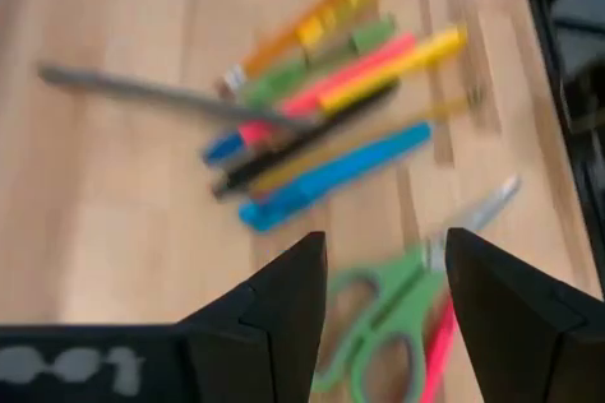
Please tell me the depth of the green handles at pixel [383, 314] as seen from the camera. Answer in cm. 23.1 cm
Would the tool's pointing direction hit within 4 cm of the green handles at pixel [383, 314]? True or false? False
